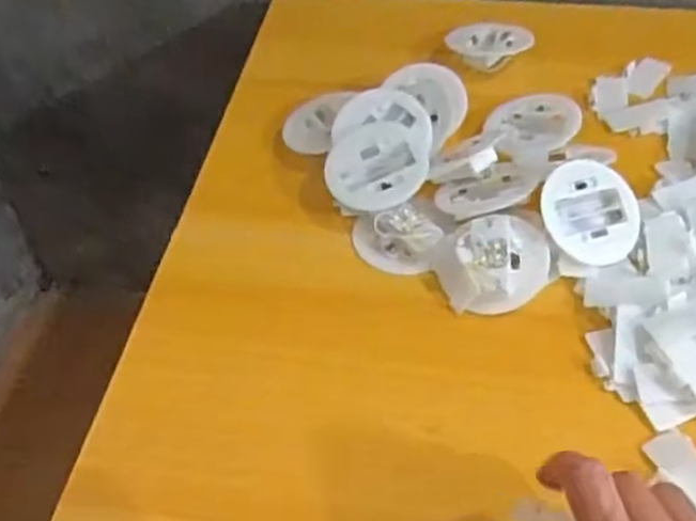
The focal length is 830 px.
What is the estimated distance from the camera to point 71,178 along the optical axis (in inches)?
40.16

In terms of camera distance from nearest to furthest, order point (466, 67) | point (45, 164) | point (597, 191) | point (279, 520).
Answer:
point (279, 520), point (597, 191), point (466, 67), point (45, 164)

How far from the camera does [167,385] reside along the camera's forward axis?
1.558 feet

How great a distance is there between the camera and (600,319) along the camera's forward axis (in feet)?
1.570

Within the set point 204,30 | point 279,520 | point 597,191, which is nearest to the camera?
point 279,520

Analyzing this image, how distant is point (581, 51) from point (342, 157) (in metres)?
0.241

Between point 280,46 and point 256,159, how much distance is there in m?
0.152

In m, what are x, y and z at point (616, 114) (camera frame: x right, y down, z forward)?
(0.195, -0.106, 0.598)

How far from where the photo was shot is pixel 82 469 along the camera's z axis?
0.439 m

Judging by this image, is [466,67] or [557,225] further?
[466,67]

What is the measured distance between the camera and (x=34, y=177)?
103.3cm

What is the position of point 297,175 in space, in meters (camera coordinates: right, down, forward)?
(-0.035, -0.060, 0.584)

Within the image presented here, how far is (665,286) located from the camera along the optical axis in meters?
0.478

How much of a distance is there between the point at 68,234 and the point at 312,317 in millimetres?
675

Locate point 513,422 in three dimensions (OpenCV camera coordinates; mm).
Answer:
(92, 90, 458)

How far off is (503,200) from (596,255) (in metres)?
0.067

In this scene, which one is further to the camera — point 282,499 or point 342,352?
point 342,352

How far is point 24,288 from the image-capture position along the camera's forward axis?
114.3 cm

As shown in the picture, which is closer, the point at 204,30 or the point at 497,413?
the point at 497,413

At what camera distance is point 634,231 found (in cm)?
51.2

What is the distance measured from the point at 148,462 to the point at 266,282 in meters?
0.136

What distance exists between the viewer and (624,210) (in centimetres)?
51.6
